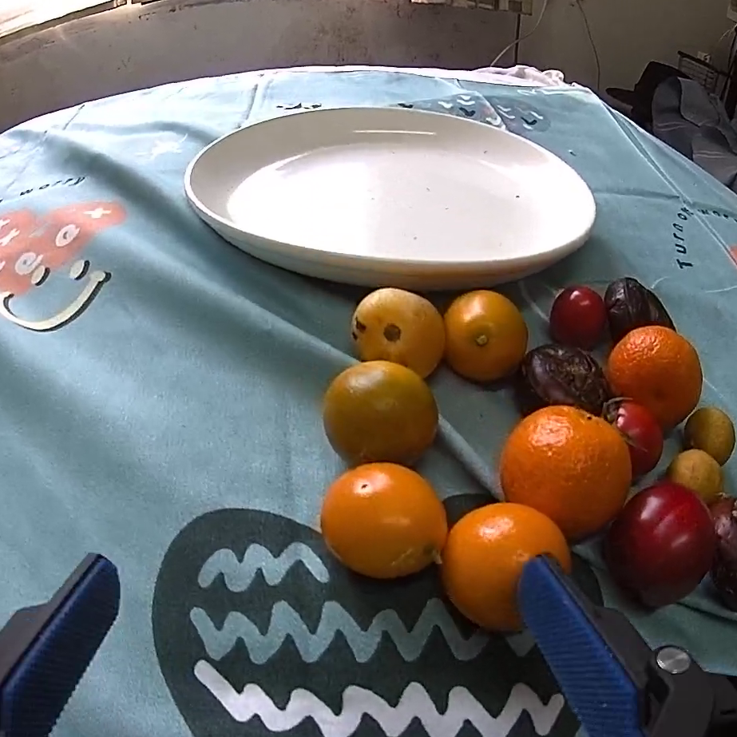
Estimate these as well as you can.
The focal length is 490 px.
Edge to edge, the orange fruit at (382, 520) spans 3.7 cm.
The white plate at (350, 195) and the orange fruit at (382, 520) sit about 23.7 cm from each other.
